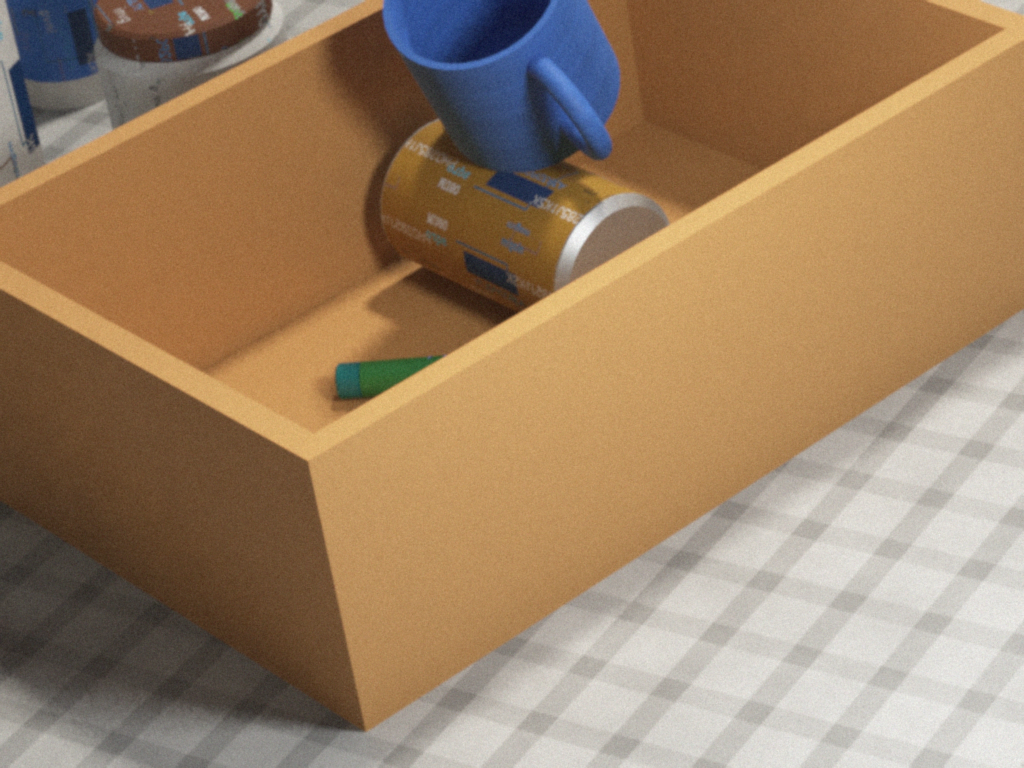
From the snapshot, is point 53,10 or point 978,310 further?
point 53,10

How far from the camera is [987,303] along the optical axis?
1462 millimetres

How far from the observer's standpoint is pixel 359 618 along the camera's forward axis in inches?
50.55

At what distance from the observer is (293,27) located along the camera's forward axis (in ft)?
5.895

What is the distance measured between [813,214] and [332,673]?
25.7cm

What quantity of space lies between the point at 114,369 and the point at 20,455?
0.397ft

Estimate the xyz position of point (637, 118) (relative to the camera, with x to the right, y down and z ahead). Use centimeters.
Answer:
(5.8, -12.2, 165.3)

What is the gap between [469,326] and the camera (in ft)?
5.008

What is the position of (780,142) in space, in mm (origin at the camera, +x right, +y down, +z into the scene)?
(118, -106, 1582)

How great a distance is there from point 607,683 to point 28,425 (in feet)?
0.869

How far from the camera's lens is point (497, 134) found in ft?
4.832

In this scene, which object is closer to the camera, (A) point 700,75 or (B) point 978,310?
(B) point 978,310

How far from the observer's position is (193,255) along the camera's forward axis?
1.505m

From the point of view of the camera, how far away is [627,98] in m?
1.644

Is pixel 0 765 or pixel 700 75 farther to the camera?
pixel 700 75

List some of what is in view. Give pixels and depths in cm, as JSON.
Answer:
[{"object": "mug", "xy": [515, 86], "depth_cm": 144.6}]

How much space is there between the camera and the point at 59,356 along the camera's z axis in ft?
4.466

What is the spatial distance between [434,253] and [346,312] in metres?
0.054
